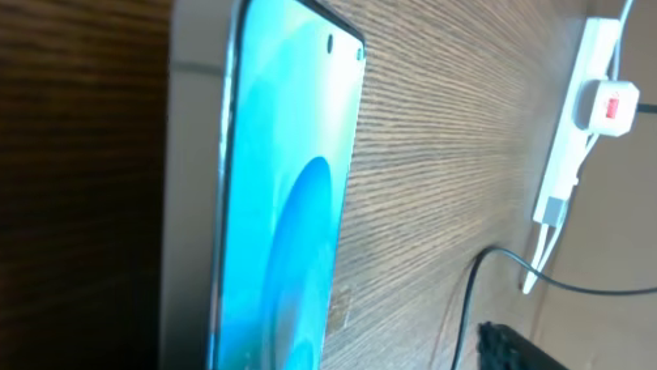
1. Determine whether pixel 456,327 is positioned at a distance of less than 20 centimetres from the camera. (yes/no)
no
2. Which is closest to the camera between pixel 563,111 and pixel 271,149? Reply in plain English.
Closer: pixel 271,149
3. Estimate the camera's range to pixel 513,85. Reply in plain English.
24.4 centimetres from the camera.
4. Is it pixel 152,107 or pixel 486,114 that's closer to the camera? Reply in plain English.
Pixel 152,107 is in front.
